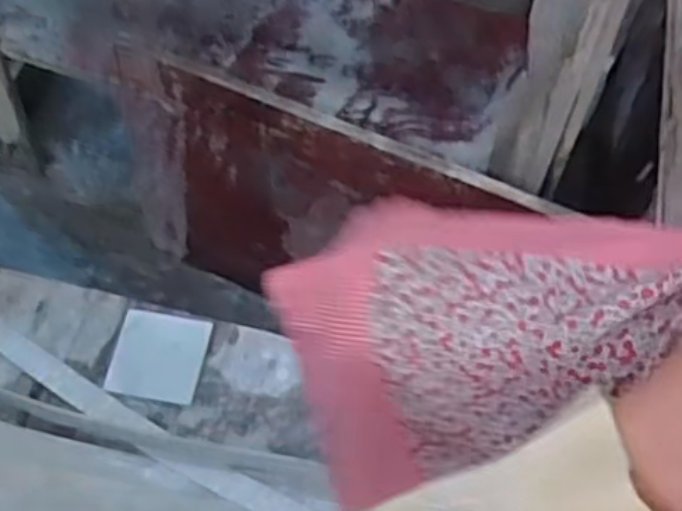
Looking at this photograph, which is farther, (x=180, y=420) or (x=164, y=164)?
(x=164, y=164)

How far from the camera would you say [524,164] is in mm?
981

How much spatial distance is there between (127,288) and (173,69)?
409 millimetres

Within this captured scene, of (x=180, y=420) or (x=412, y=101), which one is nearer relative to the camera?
(x=180, y=420)

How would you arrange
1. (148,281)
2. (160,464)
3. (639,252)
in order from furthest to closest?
1. (148,281)
2. (160,464)
3. (639,252)

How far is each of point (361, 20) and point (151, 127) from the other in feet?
1.022

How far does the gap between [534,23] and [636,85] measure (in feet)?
1.324

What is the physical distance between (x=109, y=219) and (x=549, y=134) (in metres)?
0.706

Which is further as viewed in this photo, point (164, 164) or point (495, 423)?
point (164, 164)

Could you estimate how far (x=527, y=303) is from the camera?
17.72 inches

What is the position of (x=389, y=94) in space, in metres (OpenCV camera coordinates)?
(0.061, -0.205, 1.128)

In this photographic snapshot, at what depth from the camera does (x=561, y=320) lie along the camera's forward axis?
44.1cm

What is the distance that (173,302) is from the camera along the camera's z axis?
1.305 metres

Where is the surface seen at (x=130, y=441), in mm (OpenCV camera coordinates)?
(-224, 198, 949)

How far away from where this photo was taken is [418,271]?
0.477 m

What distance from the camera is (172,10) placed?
1.180 metres

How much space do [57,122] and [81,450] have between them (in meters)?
0.633

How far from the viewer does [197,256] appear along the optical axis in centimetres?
130.9

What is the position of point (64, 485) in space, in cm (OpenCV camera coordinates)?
(-28.3, 23.6, 91.6)

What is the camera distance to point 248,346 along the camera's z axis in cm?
102.3

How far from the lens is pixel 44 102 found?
1.368m

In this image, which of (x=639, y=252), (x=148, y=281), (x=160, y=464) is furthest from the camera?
(x=148, y=281)

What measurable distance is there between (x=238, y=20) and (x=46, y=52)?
0.814 ft
